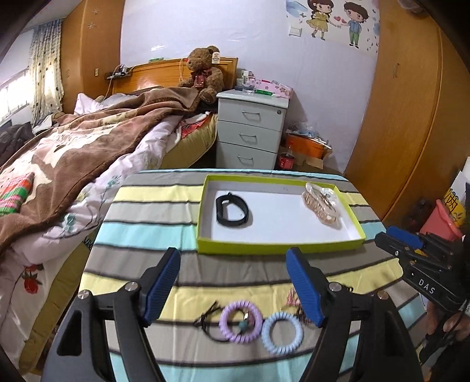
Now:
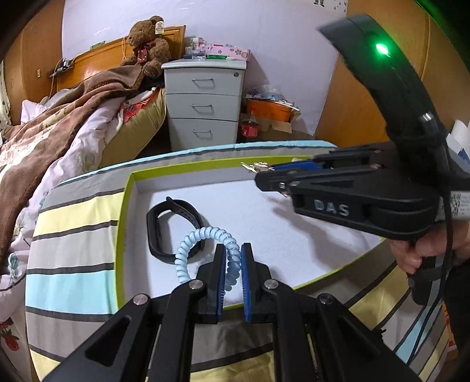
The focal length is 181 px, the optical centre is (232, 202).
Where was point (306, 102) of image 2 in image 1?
[339, 141]
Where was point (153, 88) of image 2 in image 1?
[207, 112]
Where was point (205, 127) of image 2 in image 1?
[248, 154]
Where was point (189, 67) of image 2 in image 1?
[240, 100]
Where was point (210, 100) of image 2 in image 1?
[255, 132]
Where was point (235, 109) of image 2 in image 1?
[276, 142]
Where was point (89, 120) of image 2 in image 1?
[154, 130]
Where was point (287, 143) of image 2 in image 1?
[309, 174]
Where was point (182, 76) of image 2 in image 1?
[234, 107]
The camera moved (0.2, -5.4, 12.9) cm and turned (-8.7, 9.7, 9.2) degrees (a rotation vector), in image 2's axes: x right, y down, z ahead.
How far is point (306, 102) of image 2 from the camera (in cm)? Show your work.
Match in image 1: (339, 141)
Lens distortion: too large to triangulate
Estimated depth ≈ 112.9 cm
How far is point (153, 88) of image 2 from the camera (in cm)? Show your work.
Match in image 1: (207, 112)
Lens distortion: too large to triangulate
Estimated depth ≈ 75.5 cm
